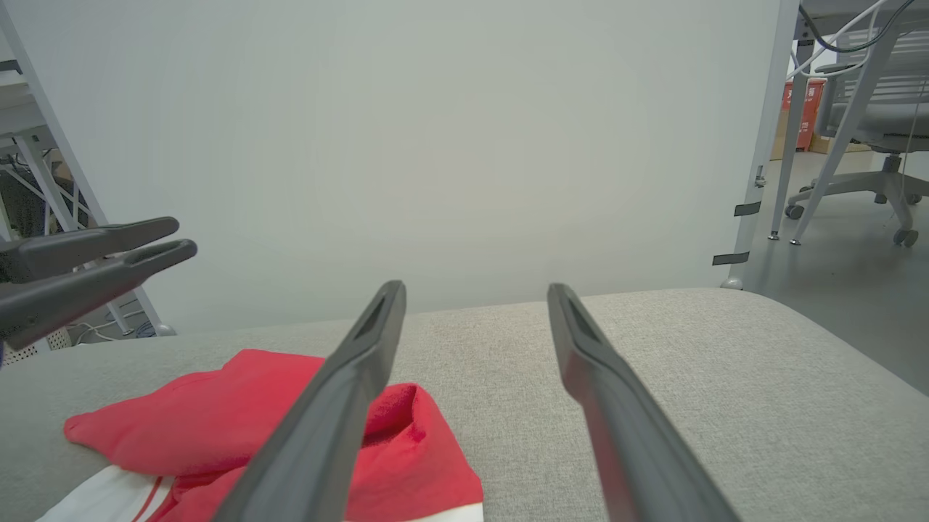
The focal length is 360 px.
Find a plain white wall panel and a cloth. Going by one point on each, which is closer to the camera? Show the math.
Plain white wall panel: pixel (435, 146), depth ~ 58.6 cm
Cloth: pixel (204, 420), depth ~ 25.2 cm
Comparison: 25.2 < 58.6
Answer: cloth
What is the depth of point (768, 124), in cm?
55.0
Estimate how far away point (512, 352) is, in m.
0.352
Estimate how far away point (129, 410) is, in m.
0.307
